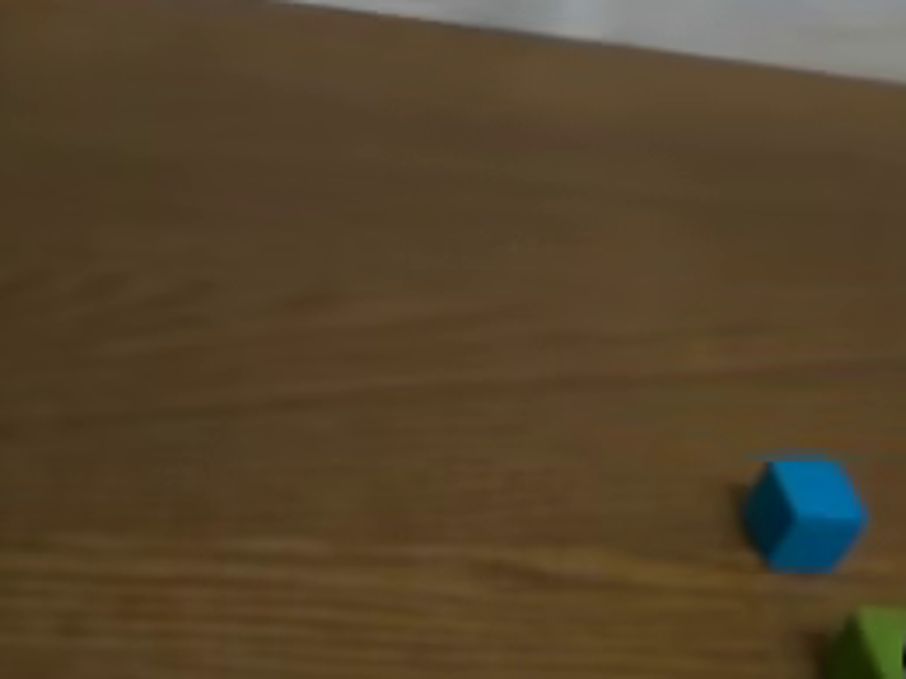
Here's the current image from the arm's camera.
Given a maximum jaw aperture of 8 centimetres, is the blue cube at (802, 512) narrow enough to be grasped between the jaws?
yes

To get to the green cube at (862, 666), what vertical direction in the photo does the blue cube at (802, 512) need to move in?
down

